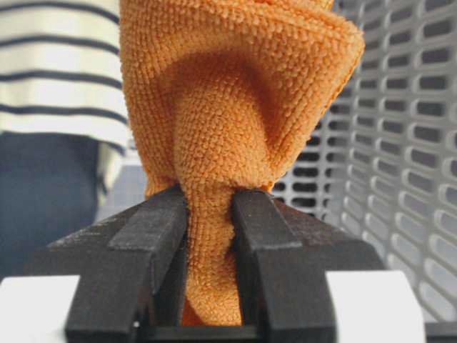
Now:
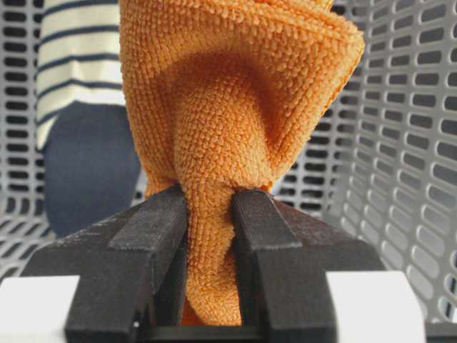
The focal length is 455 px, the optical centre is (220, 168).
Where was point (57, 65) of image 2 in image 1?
[0, 82]
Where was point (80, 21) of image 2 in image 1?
[24, 30]
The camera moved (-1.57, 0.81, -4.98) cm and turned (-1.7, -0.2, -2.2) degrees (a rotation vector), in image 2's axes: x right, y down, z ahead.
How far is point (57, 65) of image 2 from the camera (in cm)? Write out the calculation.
In image 1: (0, 82)
Lens distortion: small
Without the rotation = (0, 82) rotated by (1.7, 0.2, 2.2) degrees = (4, 60)
Shift in x = 4 - 57 = -53 px
Pixels from centre = 4 - 220 = -216 px
Depth = (focal length · move right - pixels from centre · move ahead) / shift = (455 · (-1.57) - (-216) · (-4.98)) / (-53) = (-714.35 - 1075.68) / (-53) = -1790.03 / (-53) = 33.8 cm
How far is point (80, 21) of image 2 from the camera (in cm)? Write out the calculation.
In image 1: (24, 30)
Lens distortion: small
Without the rotation = (24, 30) rotated by (1.7, 0.2, 2.2) degrees = (30, 8)
Shift in x = 30 - 80 = -50 px
Pixels from centre = 30 - 220 = -190 px
Depth = (focal length · move right - pixels from centre · move ahead) / shift = (455 · (-1.57) - (-190) · (-4.98)) / (-50) = (-714.35 - 946.2) / (-50) = -1660.55 / (-50) = 33.2 cm
